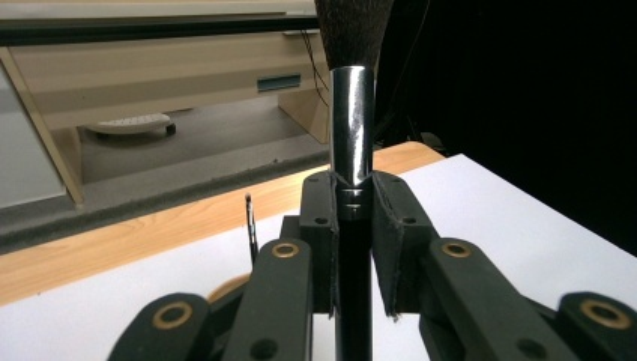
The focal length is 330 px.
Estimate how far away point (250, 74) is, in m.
1.398
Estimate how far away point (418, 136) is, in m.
1.525
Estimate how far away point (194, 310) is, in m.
0.057
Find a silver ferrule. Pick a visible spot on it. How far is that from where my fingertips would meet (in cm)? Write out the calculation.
Where the fingertips would meet: at (346, 202), depth ≈ 11.4 cm
Silver ferrule: at (352, 78), depth ≈ 9.0 cm
Forward = object depth - fingertip depth = 9.0 - 11.4 = -2.4 cm
Right of the fingertips ≈ 0.0 cm
Down from the fingertips ≈ -3.5 cm
Straight-line distance = sqrt(forward^2 + right^2 + down^2) = sqrt((-2.4)^2 + 0.0^2 + (-3.5)^2) = 4.2 cm
